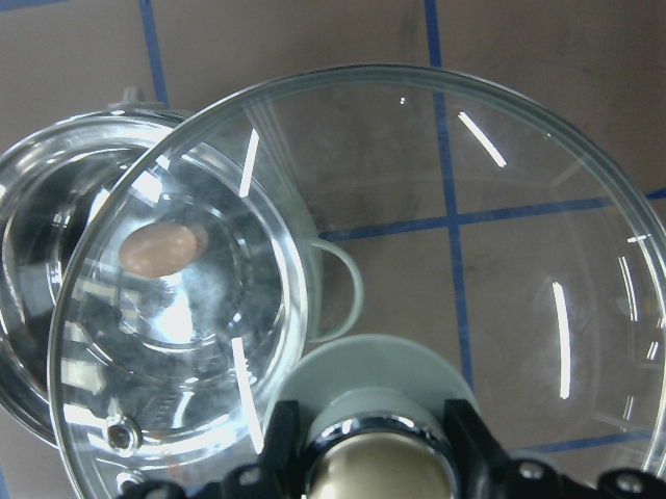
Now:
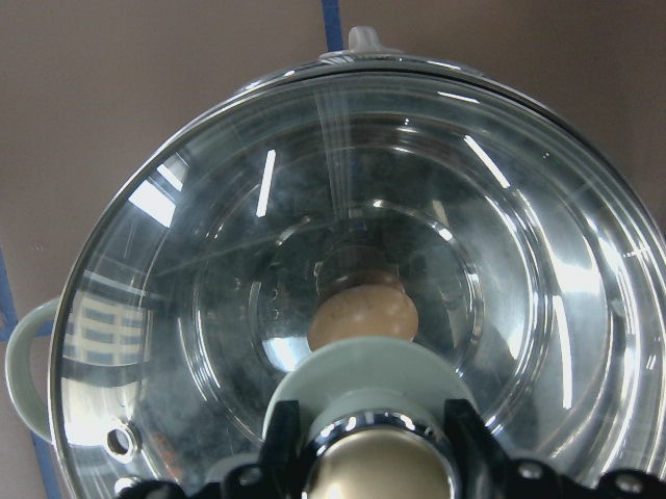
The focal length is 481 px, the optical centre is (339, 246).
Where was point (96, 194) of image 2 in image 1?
hidden
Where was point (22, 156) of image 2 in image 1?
out of view
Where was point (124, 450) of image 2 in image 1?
moved
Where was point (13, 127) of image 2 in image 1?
out of view
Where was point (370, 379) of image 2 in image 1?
moved
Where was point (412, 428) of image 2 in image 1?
moved
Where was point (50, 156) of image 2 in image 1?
out of view
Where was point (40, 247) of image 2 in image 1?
out of view
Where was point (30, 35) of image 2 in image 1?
out of view
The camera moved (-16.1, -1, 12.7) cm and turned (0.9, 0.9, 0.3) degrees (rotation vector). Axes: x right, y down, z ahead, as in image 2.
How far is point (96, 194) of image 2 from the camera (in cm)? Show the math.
Match in image 1: hidden, so can't triangulate
Estimated depth ≈ 30.5 cm
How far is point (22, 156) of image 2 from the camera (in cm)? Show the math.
Match in image 1: out of view, so can't triangulate
Estimated depth ≈ 30.1 cm
